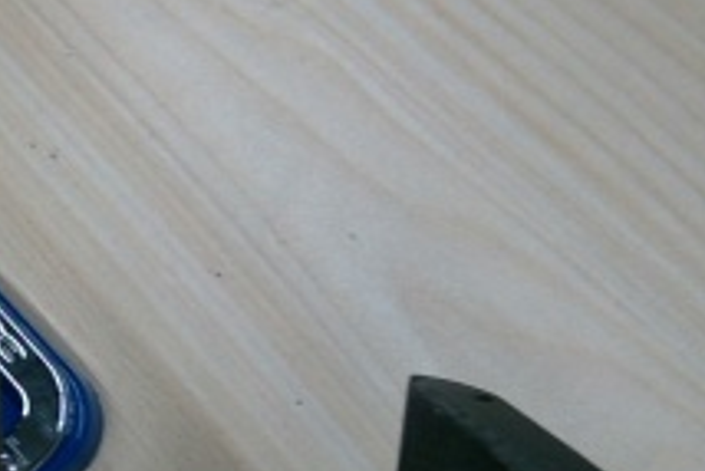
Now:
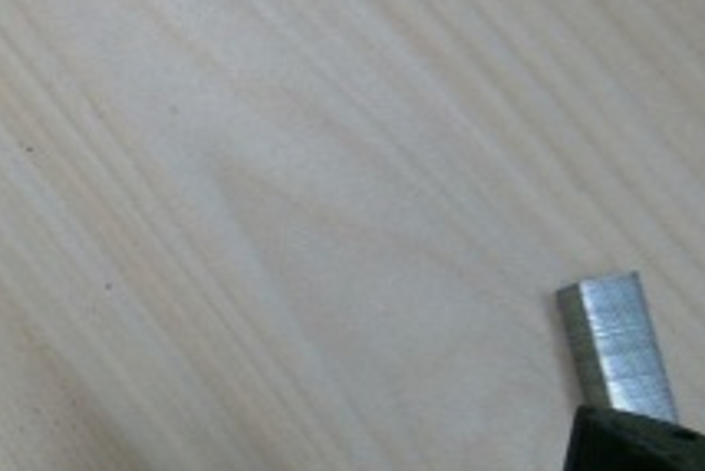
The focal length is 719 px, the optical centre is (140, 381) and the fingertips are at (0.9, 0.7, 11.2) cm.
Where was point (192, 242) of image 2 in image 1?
[378, 359]
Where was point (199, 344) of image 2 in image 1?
[389, 457]
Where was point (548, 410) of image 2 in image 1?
out of view
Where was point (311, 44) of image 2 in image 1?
[479, 173]
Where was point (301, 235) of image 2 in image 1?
[484, 351]
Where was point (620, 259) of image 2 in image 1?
out of view
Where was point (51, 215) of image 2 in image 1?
[241, 336]
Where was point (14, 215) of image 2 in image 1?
[206, 336]
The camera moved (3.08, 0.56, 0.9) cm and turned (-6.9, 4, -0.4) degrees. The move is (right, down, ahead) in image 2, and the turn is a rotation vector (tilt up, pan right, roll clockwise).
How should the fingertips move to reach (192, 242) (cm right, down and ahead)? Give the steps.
Same point in image 1: (378, 359)
Lens distortion: small
Without the rotation = (378, 359) rotated by (6.9, -4, 0.4) degrees = (326, 274)
Shift in x = 326 - 192 = 134 px
Pixels from centre = 326 - 140 = 186 px
Depth = (focal length × move right - pixels from centre × move ahead) / shift = (719 × 3.08 - 186 × 0.9) / 134 = (2214.52 - 167.4) / 134 = 2047.12 / 134 = 15.3 cm
Right of the camera = (x - centre x) × depth / focal length = (192 - 140) × 15.3 / 719 = 1.1 cm
Down from the camera = (y - centre y) × depth / focal length = (242 - 381) × 15.3 / 719 = -3.0 cm
From the fingertips = (right, down, depth) - fingertips = (1.1, -3.0, 15.3) - (0.9, 0.7, 11.2) = (0.2, -3.7, 4.1) cm
Would closing now pinch that exact spot? no
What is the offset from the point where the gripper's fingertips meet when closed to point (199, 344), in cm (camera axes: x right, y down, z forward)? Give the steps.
Same point in image 1: (389, 457)
Lens distortion: small
Without the rotation = (389, 457) rotated by (6.9, -4, 0.4) degrees = (333, 371)
Shift in x = 333 - 199 = 134 px
Pixels from centre = 333 - 140 = 193 px
Depth = (focal length × move right - pixels from centre × move ahead) / shift = (719 × 3.08 - 193 × 0.9) / 134 = (2214.52 - 173.7) / 134 = 2040.82 / 134 = 15.2 cm
Right of the camera = (x - centre x) × depth / focal length = (199 - 140) × 15.2 / 719 = 1.2 cm
Down from the camera = (y - centre y) × depth / focal length = (344 - 381) × 15.2 / 719 = -0.8 cm
From the fingertips = (right, down, depth) - fingertips = (1.2, -0.8, 15.2) - (0.9, 0.7, 11.2) = (0.3, -1.5, 4.0) cm
Would closing now pinch that exact spot? no
